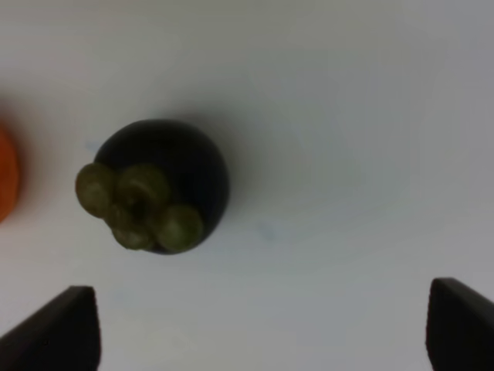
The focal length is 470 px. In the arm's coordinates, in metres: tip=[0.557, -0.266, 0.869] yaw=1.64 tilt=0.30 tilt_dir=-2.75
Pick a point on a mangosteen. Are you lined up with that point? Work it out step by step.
Mangosteen: at (166, 181)
Going straight down, the gripper lands at: (269, 212)
Error right in the picture ≈ -0.043 m
Error up in the picture ≈ 0.023 m
Picture right, in the arm's axes = (cos(yaw), sin(yaw)) = (cos(1.64), sin(1.64)) = (-0.069, 0.998)
Picture up, in the arm's axes = (-sin(yaw), cos(yaw)) = (-0.998, -0.069)
Move = error right * picture right + error up * picture up = -0.043 * (-0.069, 0.998) + 0.023 * (-0.998, -0.069) = (-0.020, -0.045) m
New position = tip + move = (0.557, -0.266) + (-0.020, -0.045) = (0.537, -0.311) m
Distance to move = sqrt((-0.020)^2 + (-0.045)^2) = 0.049 m
Lined up (within 0.02 m)? 0.049 >= 0.02, so no
